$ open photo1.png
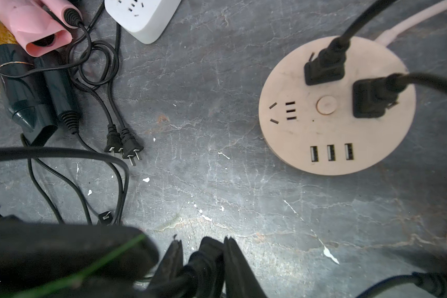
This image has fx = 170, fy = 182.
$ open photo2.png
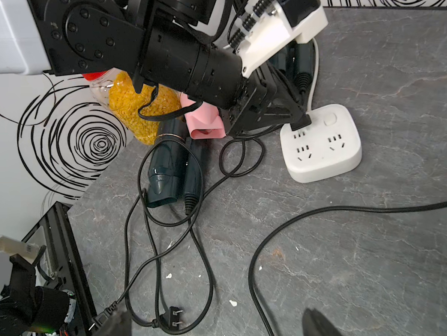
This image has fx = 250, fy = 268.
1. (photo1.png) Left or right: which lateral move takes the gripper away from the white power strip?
right
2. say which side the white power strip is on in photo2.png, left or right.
right
